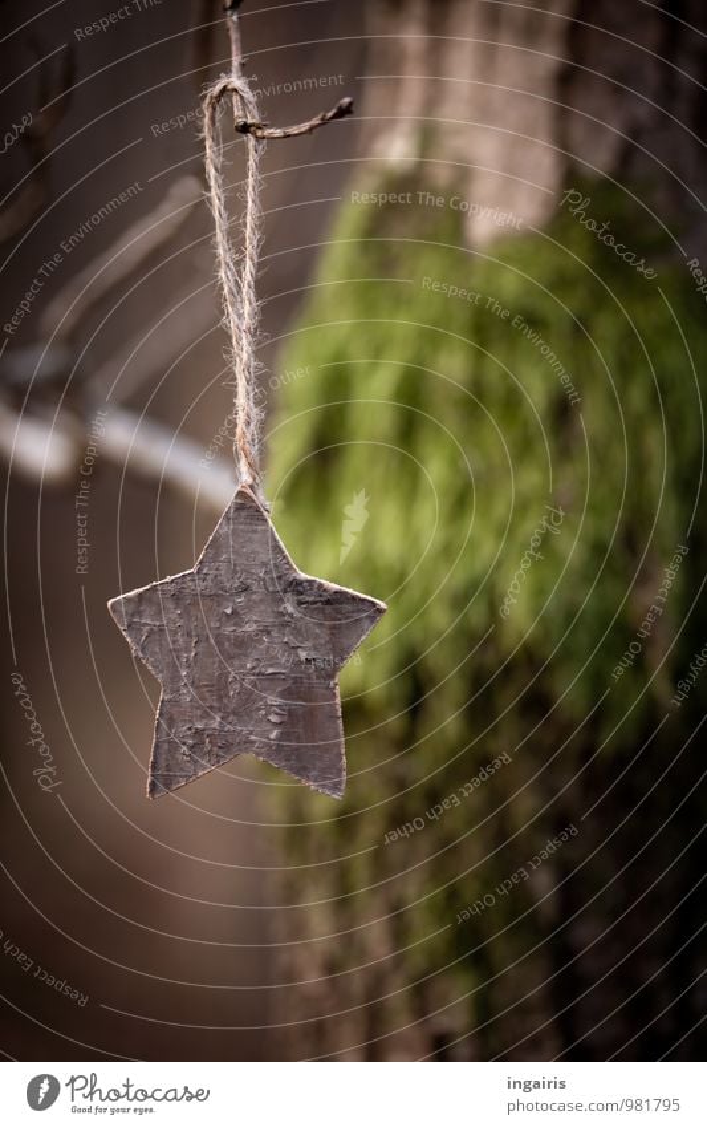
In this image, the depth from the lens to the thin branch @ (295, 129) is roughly 35.8cm.
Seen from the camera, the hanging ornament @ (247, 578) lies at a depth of 38.0cm.
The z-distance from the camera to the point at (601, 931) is 54.5cm.
